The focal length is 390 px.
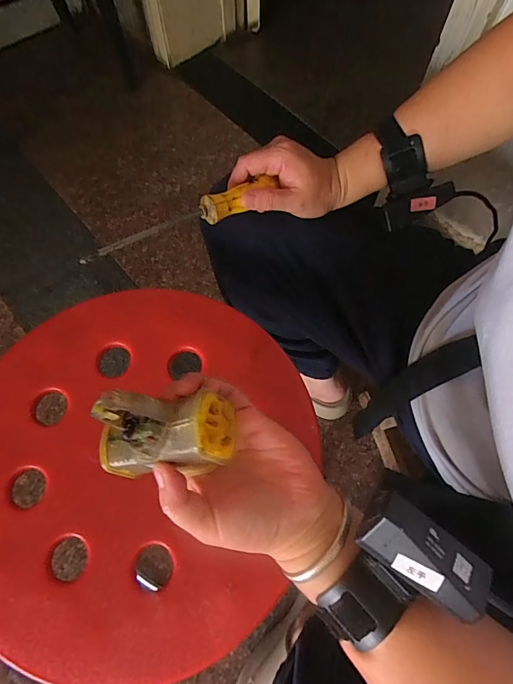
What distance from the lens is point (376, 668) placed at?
0.22 meters

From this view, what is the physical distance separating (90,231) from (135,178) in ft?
0.62

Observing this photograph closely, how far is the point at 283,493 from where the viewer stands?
0.807 feet

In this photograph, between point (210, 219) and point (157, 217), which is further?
point (157, 217)

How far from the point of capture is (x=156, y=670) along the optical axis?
267 mm

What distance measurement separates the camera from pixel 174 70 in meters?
1.14

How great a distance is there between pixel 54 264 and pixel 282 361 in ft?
2.52

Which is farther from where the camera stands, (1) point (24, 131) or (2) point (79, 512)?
(1) point (24, 131)

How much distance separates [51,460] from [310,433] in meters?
0.22

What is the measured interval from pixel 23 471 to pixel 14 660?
0.13 metres

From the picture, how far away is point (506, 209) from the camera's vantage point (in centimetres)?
63.3

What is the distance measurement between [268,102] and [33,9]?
0.74m

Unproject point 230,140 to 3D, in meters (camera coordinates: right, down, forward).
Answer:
(-0.069, -0.528, 1.027)

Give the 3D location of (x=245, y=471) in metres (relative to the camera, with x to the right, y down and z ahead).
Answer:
(-0.007, 0.085, 0.258)

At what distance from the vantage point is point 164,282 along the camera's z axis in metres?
0.88

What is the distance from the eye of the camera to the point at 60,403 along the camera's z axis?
1.121ft

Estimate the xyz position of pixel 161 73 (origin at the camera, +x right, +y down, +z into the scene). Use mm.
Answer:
(-274, -777, 1134)

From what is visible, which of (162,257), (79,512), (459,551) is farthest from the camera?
(162,257)

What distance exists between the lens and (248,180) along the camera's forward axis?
15.01 inches

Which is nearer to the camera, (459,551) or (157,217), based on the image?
(459,551)

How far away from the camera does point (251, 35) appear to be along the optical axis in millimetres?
1191

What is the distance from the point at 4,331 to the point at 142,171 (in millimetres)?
514

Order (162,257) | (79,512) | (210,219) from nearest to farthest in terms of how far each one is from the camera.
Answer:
(79,512) < (210,219) < (162,257)
